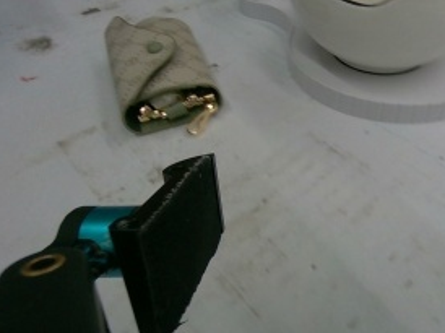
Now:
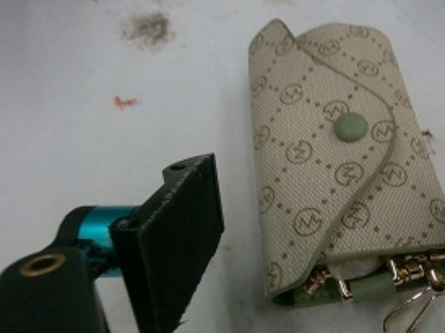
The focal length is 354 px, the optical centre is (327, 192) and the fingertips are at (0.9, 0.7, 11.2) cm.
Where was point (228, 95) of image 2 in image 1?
[97, 68]
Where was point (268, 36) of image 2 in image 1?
[113, 25]
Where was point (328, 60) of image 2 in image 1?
[145, 28]
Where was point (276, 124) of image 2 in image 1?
[120, 55]
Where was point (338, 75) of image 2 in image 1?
[149, 31]
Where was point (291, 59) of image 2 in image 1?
[125, 30]
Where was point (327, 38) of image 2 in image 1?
[147, 22]
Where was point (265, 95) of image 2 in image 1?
[113, 48]
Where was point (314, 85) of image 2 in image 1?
[137, 37]
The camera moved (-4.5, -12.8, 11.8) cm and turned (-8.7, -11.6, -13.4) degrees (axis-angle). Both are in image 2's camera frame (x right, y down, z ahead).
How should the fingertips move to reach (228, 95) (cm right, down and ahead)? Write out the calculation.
In image 1: (97, 68)
Lens distortion: small
Without the rotation = (97, 68) rotated by (8.7, 11.6, 13.4) degrees = (214, -22)
Disparity in y = -22 - 95 = -117 px
Pixels from centre = -22 - 192 = -214 px
Depth = (focal length * move down - pixels from centre * move ahead) / disparity = (354 * (-12.8) - (-214) * 11.8) / (-117) = (-4531.2 - (-2525.2)) / (-117) = -2006 / (-117) = 17.1 cm
Right of the camera = (x - centre x) * depth / focal length = (228 - 327) * 17.1 / 354 = -4.8 cm
Down from the camera = (y - centre y) * depth / focal length = (95 - 192) * 17.1 / 354 = -4.7 cm
From the fingertips = (right, down, depth) - fingertips = (-4.8, -4.7, 17.1) - (0.9, 0.7, 11.2) = (-5.7, -5.4, 5.9) cm
Between the fingers? no
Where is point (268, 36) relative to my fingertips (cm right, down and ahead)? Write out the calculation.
In image 1: (113, 25)
Lens distortion: small
Without the rotation = (113, 25) rotated by (8.7, 11.6, 13.4) degrees = (235, -66)
Disparity in y = -66 - 36 = -102 px
Pixels from centre = -66 - 192 = -258 px
Depth = (focal length * move down - pixels from centre * move ahead) / disparity = (354 * (-12.8) - (-258) * 11.8) / (-102) = (-4531.2 - (-3044.4)) / (-102) = -1486.8 / (-102) = 14.6 cm
Right of the camera = (x - centre x) * depth / focal length = (268 - 327) * 14.6 / 354 = -2.4 cm
Down from the camera = (y - centre y) * depth / focal length = (36 - 192) * 14.6 / 354 = -6.4 cm
From the fingertips = (right, down, depth) - fingertips = (-2.4, -6.4, 14.6) - (0.9, 0.7, 11.2) = (-3.3, -7.1, 3.4) cm
Between the fingers? no
